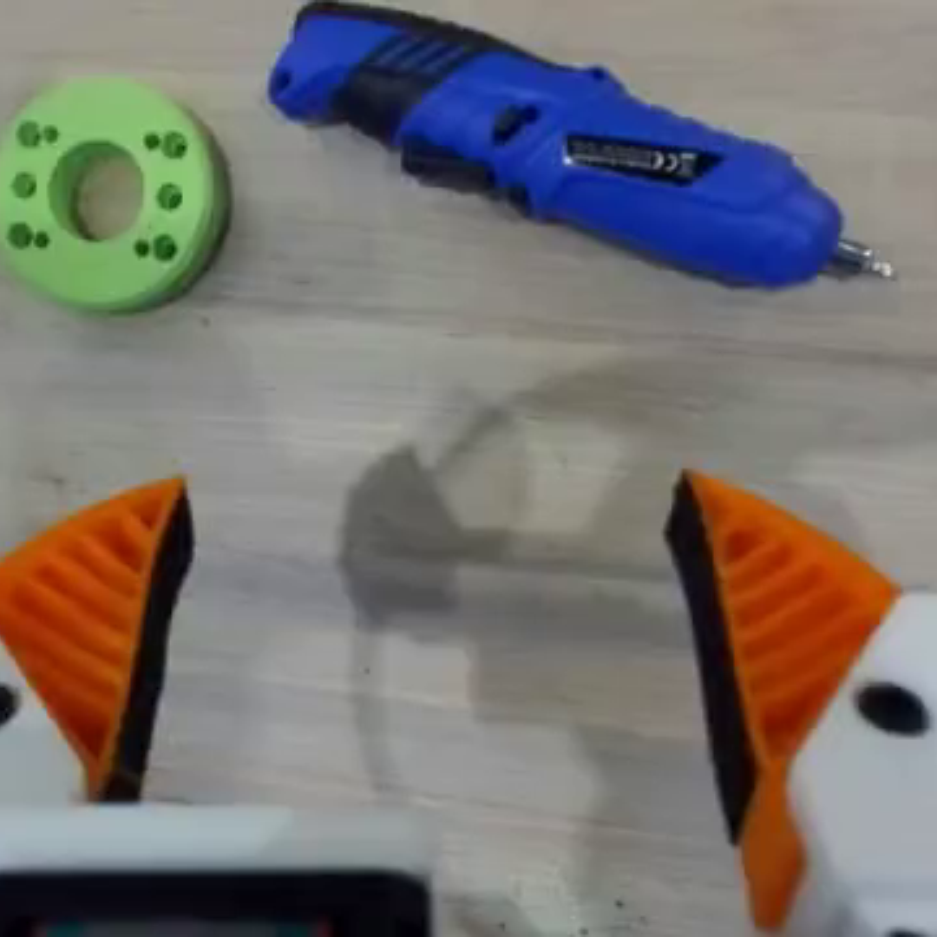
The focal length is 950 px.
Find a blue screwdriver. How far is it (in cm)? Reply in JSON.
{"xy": [581, 144], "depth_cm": 31.9}
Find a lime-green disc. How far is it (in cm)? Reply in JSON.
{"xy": [110, 193], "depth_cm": 37.7}
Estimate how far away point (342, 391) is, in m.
0.371
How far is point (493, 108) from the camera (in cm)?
32.4
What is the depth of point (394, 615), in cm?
37.1
